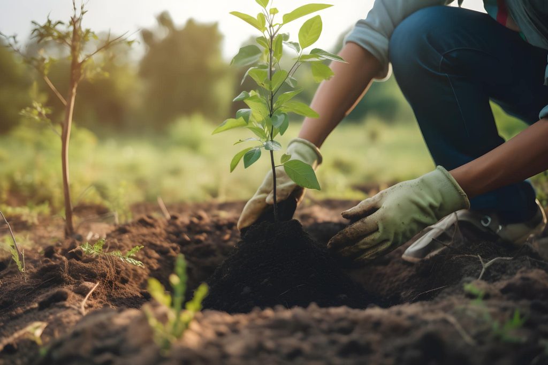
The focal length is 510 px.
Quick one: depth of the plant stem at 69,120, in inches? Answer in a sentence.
The camera is separated from the plant stem at 69,120 by 38.3 inches.
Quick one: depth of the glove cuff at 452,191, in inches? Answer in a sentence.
The camera is separated from the glove cuff at 452,191 by 32.9 inches.
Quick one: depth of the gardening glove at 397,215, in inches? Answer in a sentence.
The camera is separated from the gardening glove at 397,215 by 33.1 inches.
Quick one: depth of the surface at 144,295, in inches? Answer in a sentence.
The camera is separated from the surface at 144,295 by 33.6 inches.
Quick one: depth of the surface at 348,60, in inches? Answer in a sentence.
The camera is separated from the surface at 348,60 by 41.1 inches.
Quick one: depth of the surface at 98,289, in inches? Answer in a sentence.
The camera is separated from the surface at 98,289 by 31.7 inches.
